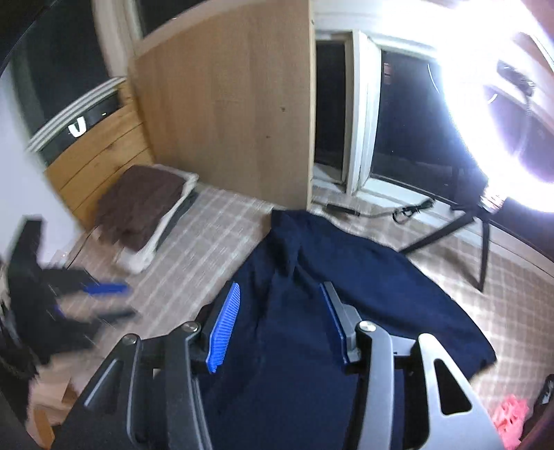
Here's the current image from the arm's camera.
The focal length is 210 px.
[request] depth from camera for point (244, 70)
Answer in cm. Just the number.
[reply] 28.4
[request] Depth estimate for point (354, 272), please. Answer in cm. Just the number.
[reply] 32.3
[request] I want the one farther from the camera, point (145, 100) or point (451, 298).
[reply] point (145, 100)
